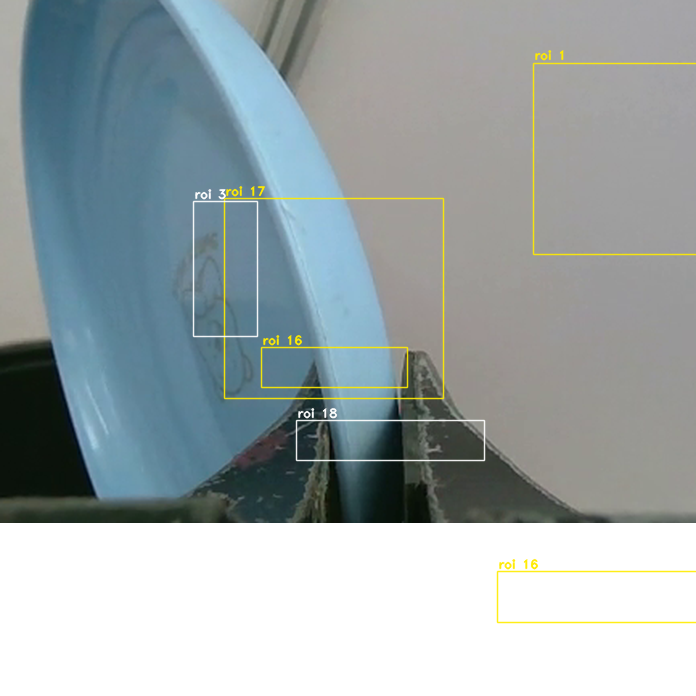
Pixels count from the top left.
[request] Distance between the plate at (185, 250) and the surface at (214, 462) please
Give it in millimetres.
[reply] 64
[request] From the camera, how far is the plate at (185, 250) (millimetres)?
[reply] 207
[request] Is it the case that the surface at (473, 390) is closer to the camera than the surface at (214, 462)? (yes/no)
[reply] No
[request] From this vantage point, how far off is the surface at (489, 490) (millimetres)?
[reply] 77
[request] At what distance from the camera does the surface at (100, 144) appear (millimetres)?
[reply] 228
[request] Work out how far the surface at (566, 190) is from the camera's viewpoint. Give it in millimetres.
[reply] 380
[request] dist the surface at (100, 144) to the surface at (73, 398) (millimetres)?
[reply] 94
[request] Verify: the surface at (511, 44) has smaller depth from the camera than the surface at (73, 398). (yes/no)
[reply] No
